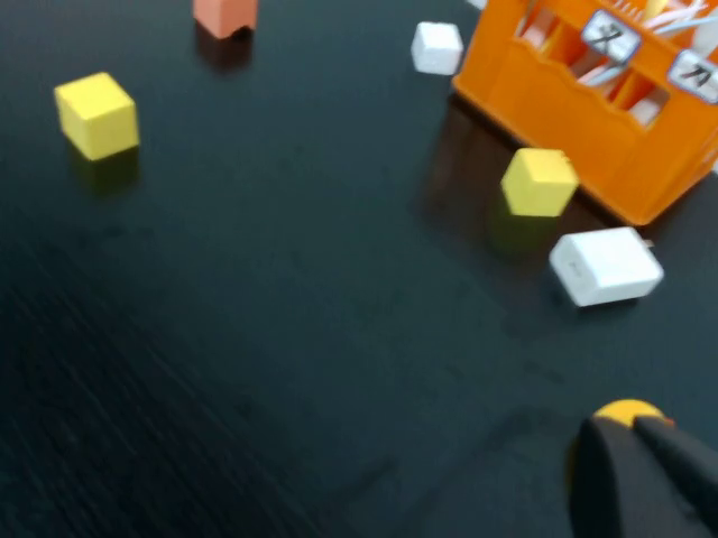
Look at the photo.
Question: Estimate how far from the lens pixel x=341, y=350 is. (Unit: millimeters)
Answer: 410 millimeters

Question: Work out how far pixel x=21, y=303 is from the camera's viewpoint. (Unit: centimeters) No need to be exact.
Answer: 39 centimeters

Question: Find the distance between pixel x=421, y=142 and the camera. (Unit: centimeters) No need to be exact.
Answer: 54 centimeters

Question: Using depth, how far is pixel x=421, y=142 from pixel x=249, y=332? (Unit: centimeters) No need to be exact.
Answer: 23 centimeters

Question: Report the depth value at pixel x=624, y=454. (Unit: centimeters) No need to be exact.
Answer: 10 centimeters

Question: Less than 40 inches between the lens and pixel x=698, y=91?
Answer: yes

